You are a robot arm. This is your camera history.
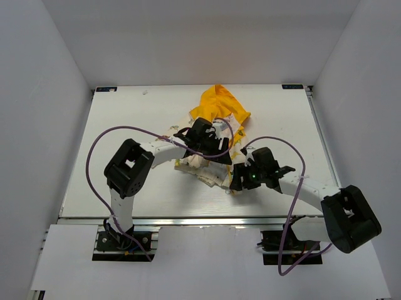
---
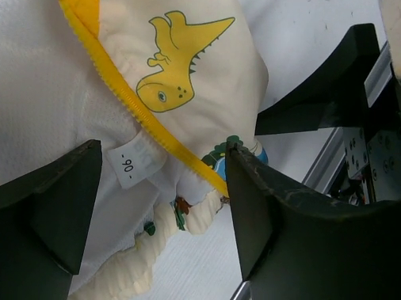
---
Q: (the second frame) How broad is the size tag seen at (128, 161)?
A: Around 0.026 meters
